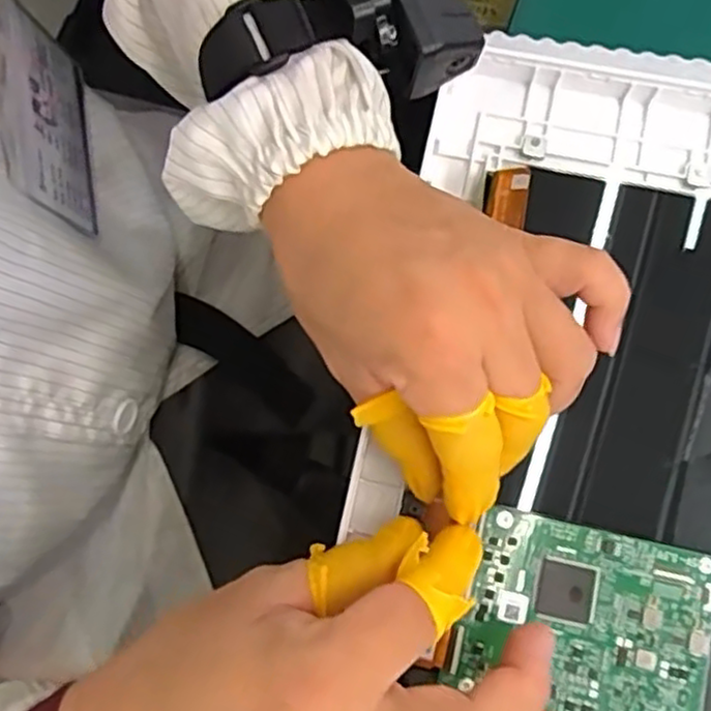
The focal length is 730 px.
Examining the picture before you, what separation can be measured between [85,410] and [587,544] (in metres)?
0.230

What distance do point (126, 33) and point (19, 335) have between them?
128 millimetres

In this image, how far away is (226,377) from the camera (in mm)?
510

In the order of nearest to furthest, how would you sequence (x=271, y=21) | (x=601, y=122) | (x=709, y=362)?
(x=271, y=21)
(x=601, y=122)
(x=709, y=362)

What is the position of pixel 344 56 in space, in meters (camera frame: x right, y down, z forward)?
(-0.004, -0.106, 0.259)

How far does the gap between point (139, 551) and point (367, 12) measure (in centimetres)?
34.6

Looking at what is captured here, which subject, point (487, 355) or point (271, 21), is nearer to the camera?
point (487, 355)

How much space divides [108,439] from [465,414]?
8.45 inches

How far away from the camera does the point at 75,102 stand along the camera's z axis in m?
0.371

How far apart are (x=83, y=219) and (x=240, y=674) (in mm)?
232

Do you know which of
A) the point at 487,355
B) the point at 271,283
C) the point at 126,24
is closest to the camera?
the point at 487,355

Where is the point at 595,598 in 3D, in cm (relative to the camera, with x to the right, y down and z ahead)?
(8.9, 9.1, 27.0)

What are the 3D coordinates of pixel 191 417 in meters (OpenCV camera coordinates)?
(-0.109, 0.042, 0.487)

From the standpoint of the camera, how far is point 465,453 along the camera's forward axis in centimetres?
22.4

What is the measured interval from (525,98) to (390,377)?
0.560 feet

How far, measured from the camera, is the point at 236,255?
496 mm

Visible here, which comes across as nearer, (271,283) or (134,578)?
(134,578)

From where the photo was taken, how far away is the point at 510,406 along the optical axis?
23.1 centimetres

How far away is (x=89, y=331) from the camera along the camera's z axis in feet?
1.090

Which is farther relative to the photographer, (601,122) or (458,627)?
(601,122)

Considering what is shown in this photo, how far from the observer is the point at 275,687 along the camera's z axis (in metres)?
0.210

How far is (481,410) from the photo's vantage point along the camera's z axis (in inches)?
8.71

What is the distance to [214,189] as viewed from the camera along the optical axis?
0.870ft
